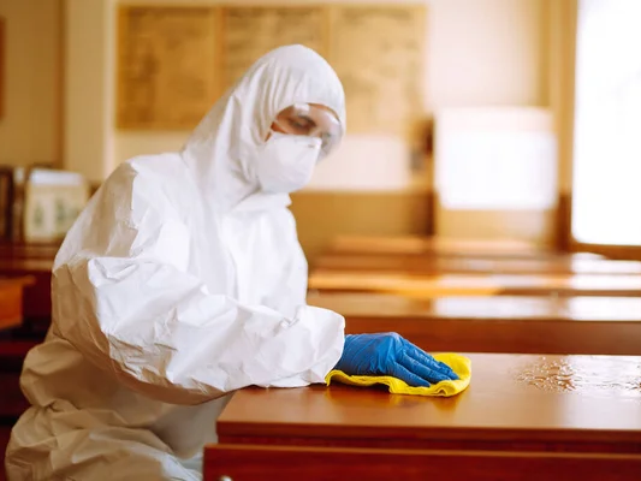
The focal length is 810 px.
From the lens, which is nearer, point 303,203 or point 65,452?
point 65,452

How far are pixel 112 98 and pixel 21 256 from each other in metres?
2.57

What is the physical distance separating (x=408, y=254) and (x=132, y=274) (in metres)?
2.97

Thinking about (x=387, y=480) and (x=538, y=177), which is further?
(x=538, y=177)

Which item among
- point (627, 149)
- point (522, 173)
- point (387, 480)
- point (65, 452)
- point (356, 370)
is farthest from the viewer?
point (522, 173)

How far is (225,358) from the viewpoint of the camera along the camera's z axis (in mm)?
1212

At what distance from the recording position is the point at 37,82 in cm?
644

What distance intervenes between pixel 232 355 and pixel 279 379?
0.26ft

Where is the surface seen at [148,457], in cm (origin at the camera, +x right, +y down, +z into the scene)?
(-32, 40, 149)

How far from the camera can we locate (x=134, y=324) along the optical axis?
126 cm

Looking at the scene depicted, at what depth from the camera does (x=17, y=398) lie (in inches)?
135

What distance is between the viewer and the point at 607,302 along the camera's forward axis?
7.39 ft

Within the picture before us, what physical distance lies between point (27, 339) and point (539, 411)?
118 inches

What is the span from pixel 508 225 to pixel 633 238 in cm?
164

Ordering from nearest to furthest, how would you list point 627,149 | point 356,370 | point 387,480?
1. point 387,480
2. point 356,370
3. point 627,149

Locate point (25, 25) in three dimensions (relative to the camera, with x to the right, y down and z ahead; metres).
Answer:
(-2.32, -1.69, 6.40)

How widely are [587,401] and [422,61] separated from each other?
5253mm

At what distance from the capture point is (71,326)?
1.35 metres

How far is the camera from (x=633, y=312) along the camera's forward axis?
2020 mm

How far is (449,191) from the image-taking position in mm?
5956

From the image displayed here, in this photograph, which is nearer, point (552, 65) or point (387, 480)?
point (387, 480)

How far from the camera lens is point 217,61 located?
6.27 meters

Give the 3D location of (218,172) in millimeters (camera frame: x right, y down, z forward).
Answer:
(-239, -159, 1902)
